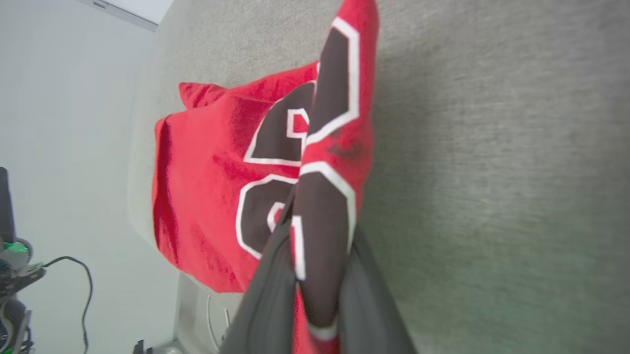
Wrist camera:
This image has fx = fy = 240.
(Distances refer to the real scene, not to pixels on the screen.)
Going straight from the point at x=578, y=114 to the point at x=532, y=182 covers 27 millimetres.
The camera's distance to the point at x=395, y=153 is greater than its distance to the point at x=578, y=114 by 40 millimetres.
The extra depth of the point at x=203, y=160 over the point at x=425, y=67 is 41 millimetres.
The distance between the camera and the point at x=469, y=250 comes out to 98 millimetres.
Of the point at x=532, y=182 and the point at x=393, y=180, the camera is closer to the point at x=532, y=182.
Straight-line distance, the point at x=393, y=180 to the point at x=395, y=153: 13 millimetres.
